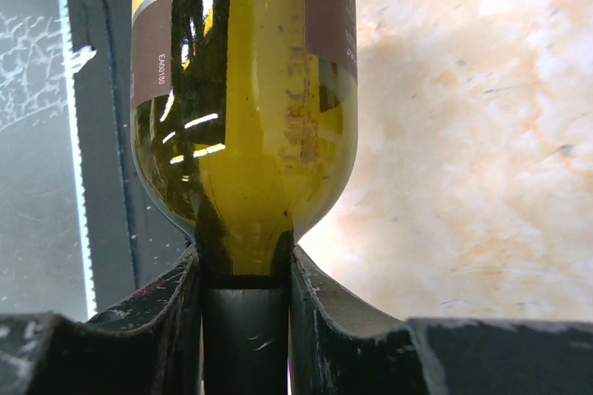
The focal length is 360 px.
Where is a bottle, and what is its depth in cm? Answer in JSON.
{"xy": [244, 63], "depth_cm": 9.0}
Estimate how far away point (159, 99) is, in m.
0.09
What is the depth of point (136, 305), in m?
0.08
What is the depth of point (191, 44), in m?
0.09
